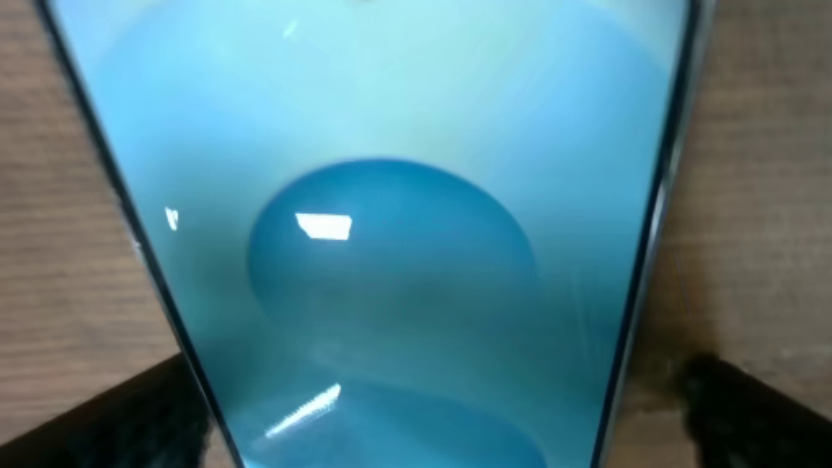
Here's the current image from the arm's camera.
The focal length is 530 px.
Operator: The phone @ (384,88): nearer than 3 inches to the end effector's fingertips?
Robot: Yes
